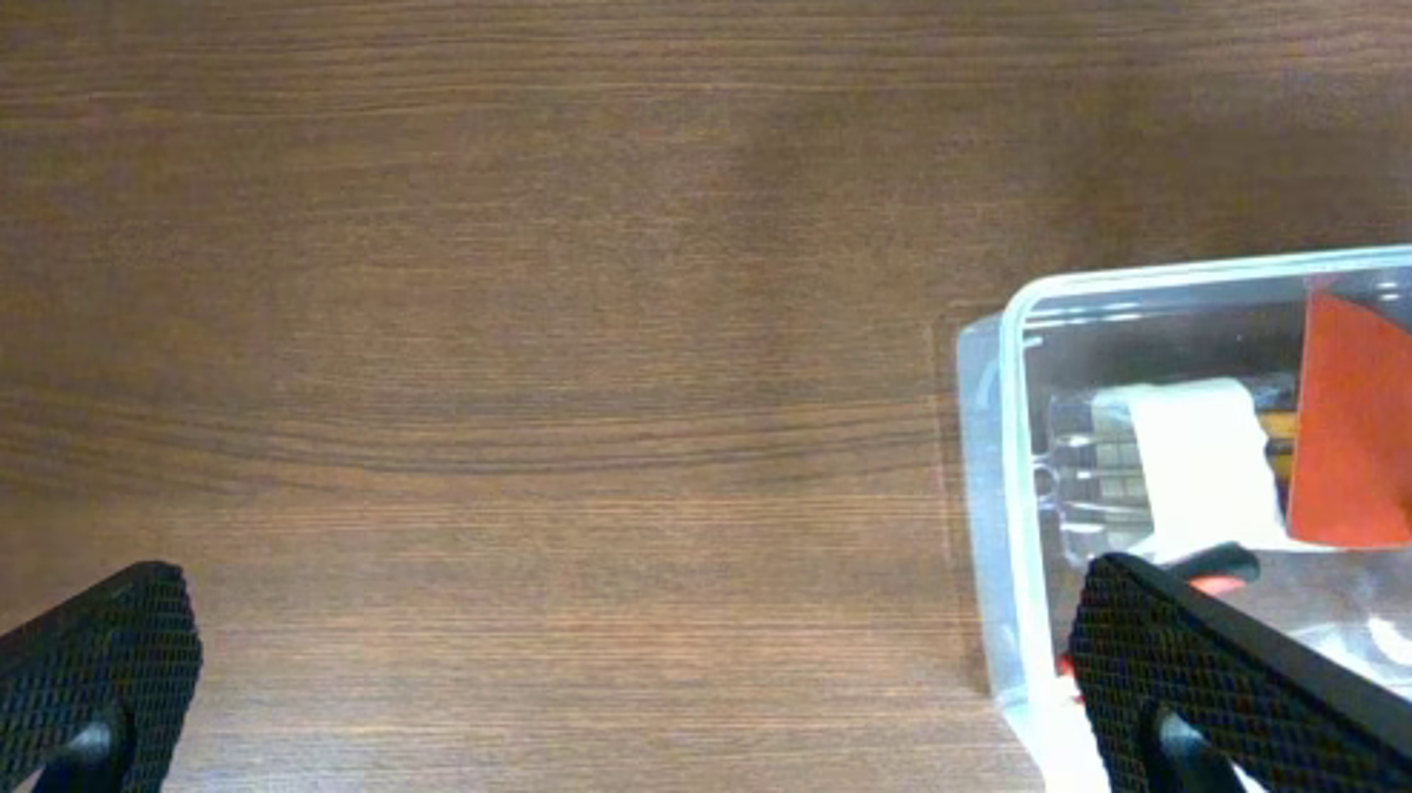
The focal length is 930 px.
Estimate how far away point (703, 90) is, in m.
0.420
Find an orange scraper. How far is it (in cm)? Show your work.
Location: (1367, 505)
Opposite edges: (1372, 547), (1394, 325)
Size in the image = sqrt((1394 - 1372)^2 + (547 - 325)^2) = 223 px
Physical size ≈ 8.6 cm
Distance from the camera = focal length * physical size / size in the image = 930 * 8.6 / 223 = 35.9 cm
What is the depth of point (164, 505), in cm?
41.5
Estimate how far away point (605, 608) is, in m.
0.398
